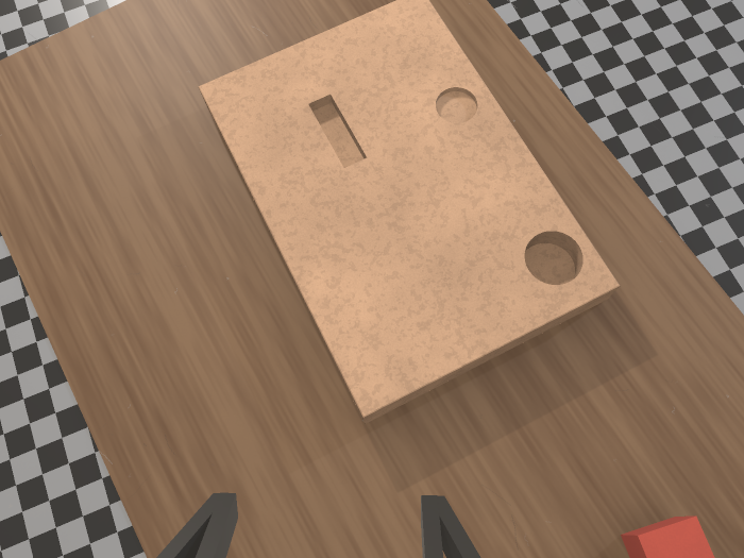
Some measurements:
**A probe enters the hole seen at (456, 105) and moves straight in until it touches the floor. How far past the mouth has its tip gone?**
4 millimetres

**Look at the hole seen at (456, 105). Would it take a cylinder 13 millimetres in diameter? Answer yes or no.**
yes

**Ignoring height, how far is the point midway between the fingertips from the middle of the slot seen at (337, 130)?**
201 millimetres

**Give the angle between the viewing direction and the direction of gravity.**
20°

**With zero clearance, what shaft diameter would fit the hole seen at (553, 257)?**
29 millimetres

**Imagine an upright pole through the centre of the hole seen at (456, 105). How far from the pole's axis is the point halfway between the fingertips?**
219 millimetres

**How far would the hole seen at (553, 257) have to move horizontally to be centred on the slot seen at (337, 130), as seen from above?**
134 millimetres

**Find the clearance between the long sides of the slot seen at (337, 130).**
14 millimetres

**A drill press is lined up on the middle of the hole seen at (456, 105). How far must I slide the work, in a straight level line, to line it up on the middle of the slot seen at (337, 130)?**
67 millimetres

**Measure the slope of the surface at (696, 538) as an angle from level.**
0°

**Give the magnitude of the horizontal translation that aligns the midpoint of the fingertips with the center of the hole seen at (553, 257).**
155 millimetres

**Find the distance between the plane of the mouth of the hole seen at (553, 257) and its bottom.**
16 millimetres

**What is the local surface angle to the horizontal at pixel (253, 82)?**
0°

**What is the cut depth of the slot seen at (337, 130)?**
8 millimetres

